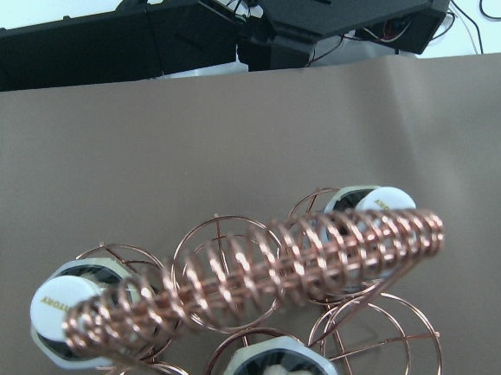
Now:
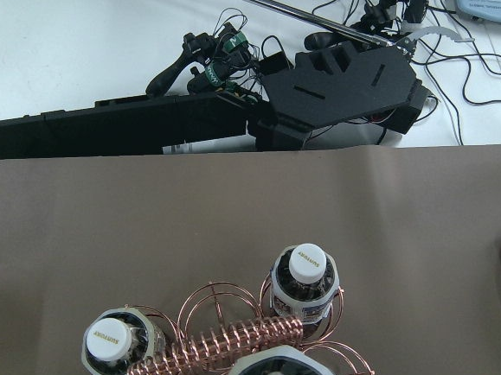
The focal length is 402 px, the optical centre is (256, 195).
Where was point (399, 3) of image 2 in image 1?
out of view
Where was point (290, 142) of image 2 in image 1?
[292, 59]
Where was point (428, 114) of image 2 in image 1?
[444, 32]
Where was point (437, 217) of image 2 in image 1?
[476, 135]
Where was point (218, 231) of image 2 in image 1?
[213, 168]
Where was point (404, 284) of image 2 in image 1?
[446, 215]
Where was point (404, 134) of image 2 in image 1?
[419, 54]
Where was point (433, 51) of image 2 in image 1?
out of view
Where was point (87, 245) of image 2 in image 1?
[48, 195]
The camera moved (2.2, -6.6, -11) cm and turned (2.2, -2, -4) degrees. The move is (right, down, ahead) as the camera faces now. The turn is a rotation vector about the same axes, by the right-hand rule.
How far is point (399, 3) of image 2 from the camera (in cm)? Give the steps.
Match in image 1: out of view, so can't triangulate
Depth ~ 77.4 cm
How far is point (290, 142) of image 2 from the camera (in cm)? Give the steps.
Match in image 1: (292, 59)
Lens distortion: small
Without the rotation = (292, 59) rotated by (-2.2, 2, 4) degrees = (314, 79)
Shift in y = 79 - 142 = -63 px
Pixels from centre = 79 - 195 = -116 px
Depth = (focal length * move down - pixels from centre * move ahead) / shift = (402 * (-6.6) - (-116) * (-11)) / (-63) = (-2653.2 - 1276) / (-63) = -3929.2 / (-63) = 62.4 cm
